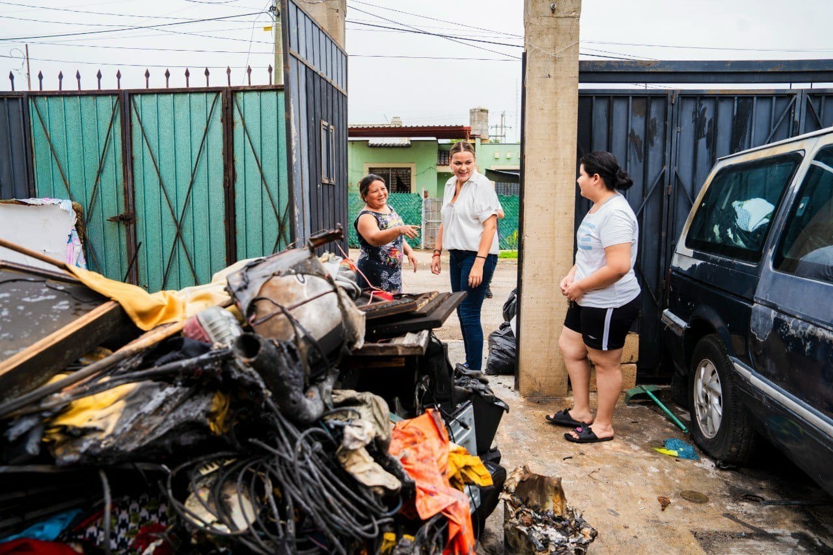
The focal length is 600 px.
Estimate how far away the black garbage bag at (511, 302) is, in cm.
586.3
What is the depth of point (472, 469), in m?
2.332
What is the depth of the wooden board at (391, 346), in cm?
224.4
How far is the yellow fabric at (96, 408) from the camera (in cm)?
153.3
